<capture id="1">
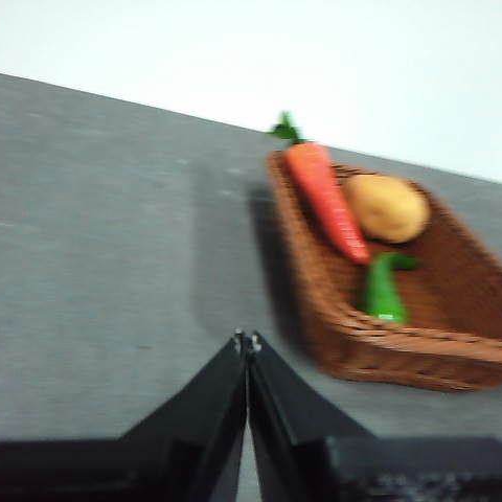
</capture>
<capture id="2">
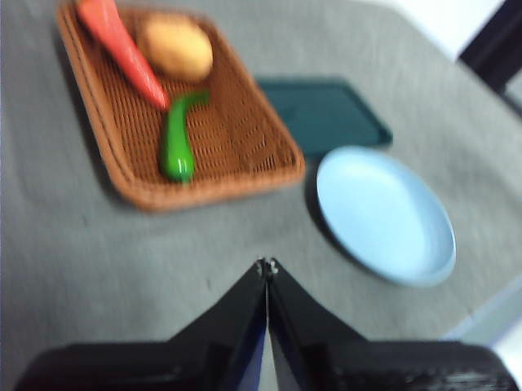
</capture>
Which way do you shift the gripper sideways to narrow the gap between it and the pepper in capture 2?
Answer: left
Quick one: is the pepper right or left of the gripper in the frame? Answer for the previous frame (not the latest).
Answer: right
